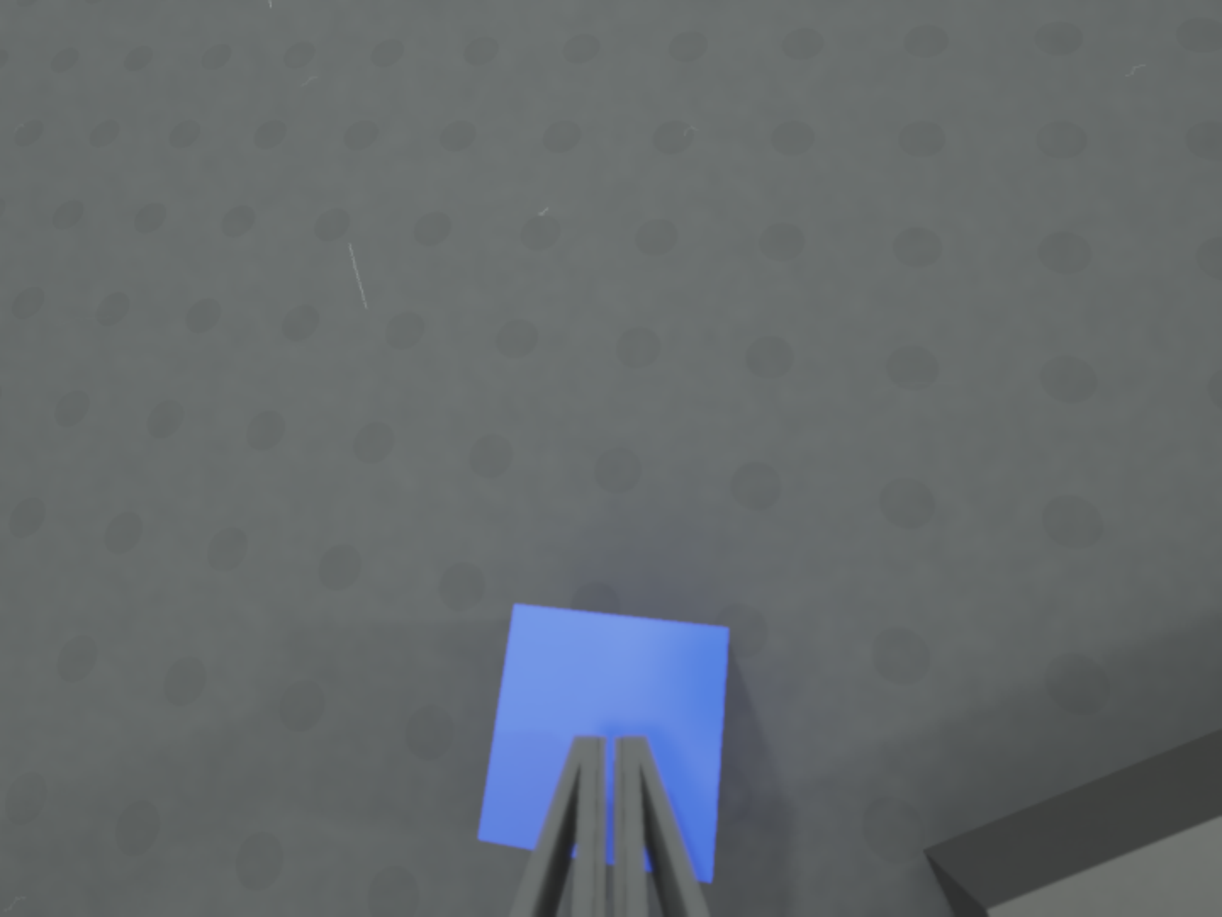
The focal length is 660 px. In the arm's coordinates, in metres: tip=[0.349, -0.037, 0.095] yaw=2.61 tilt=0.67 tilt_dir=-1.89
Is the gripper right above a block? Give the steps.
Block: at (606, 697)
Where the gripper would land if lowered straight down: (616, 759)
Offset right in the picture ≈ -0.001 m
Offset up in the picture ≈ 0.010 m
Picture right, in the arm's axes = (cos(yaw), sin(yaw)) = (cos(2.61), sin(2.61)) = (-0.862, 0.507)
Picture up, in the arm's axes = (-sin(yaw), cos(yaw)) = (-0.507, -0.862)
Move = offset right * picture right + offset up * picture up = -0.001 * (-0.862, 0.507) + 0.010 * (-0.507, -0.862) = (-0.004, -0.009) m
Target = tip + move = (0.349, -0.037) + (-0.004, -0.009) = (0.345, -0.046) m
Length of the move = sqrt((-0.004)^2 + (-0.009)^2) = 0.010 m
Lined up (within 0.02 m)? 0.010 < 0.02, so yes
